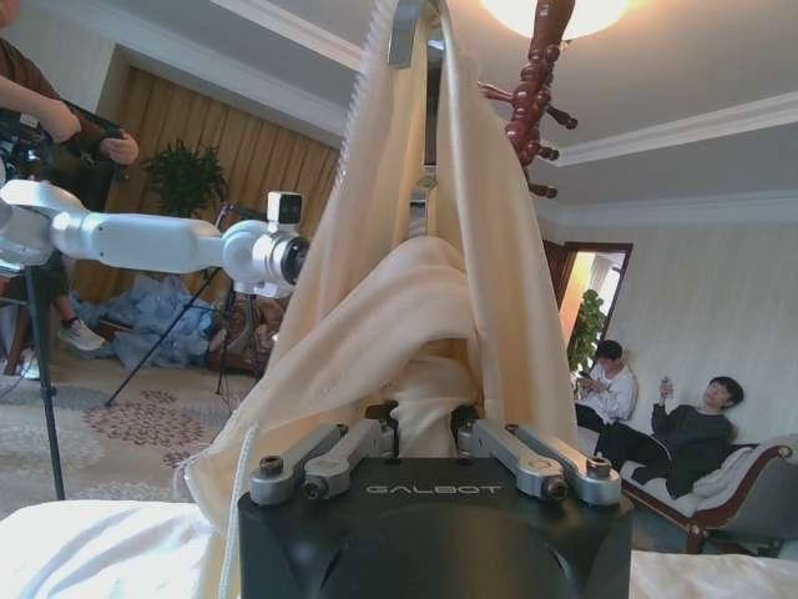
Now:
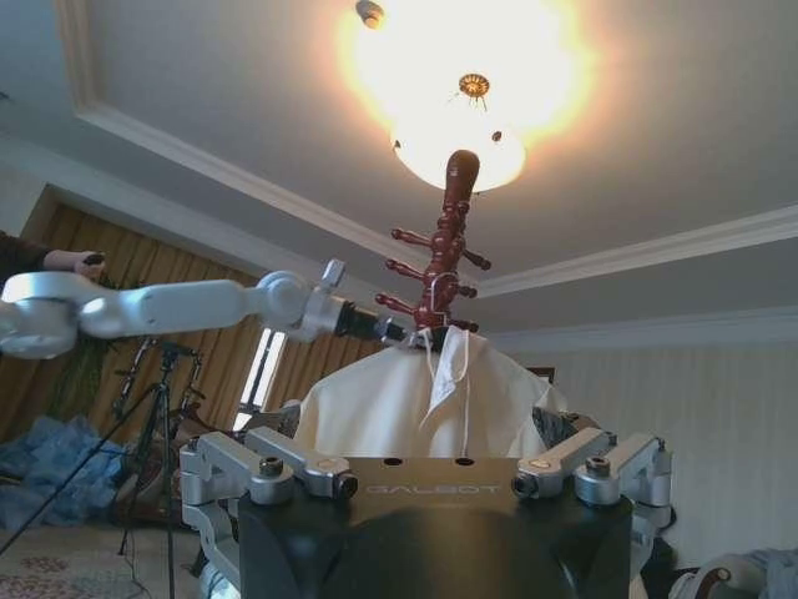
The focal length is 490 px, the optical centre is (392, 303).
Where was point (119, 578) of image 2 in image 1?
[218, 412]
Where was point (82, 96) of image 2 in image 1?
out of view
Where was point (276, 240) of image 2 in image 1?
[344, 102]
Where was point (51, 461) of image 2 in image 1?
[153, 313]
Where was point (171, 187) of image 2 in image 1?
[236, 45]
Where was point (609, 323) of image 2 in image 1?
[702, 196]
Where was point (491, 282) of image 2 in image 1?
[573, 149]
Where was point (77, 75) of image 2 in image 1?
out of view
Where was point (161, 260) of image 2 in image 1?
[232, 125]
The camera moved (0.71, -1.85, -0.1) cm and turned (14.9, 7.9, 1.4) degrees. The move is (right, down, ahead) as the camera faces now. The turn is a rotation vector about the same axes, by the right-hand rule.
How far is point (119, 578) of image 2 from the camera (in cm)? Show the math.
Match in image 1: (218, 412)
Lens distortion: small
Corrected for the turn = (218, 412) rotated by (-14.9, -7.9, -1.4) degrees = (118, 577)
Parallax in x = 118 - 119 = -1 px, too small to triangulate
Depth by eye ≈ 248.6 cm
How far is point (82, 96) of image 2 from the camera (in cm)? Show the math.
Match in image 1: out of view, so can't triangulate
Depth by eye ≈ 296.2 cm
